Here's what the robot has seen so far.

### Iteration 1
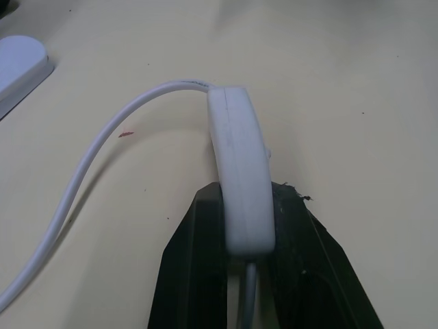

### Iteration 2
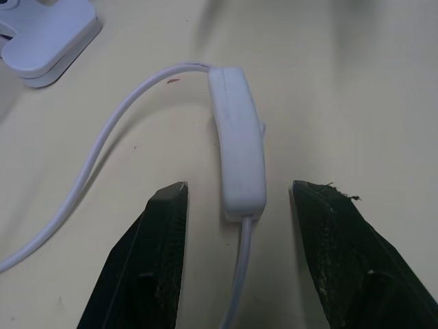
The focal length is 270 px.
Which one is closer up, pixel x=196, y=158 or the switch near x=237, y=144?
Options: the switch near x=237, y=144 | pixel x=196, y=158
the switch near x=237, y=144
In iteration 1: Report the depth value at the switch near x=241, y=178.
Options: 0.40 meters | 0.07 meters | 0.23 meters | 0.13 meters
0.07 meters
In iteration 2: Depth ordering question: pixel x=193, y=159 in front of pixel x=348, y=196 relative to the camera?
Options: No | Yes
No
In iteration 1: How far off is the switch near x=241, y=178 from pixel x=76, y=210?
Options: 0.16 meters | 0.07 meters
0.07 meters
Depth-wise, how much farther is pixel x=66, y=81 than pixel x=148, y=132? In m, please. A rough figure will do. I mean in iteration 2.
0.03 meters.
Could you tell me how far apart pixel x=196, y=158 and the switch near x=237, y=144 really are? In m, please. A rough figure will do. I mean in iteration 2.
0.04 meters.
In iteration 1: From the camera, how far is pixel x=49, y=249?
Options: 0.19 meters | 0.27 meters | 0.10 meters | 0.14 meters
0.10 meters
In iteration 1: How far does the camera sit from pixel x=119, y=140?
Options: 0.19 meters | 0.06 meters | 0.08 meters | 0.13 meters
0.13 meters
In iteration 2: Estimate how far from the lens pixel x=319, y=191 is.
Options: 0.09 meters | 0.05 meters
0.09 meters
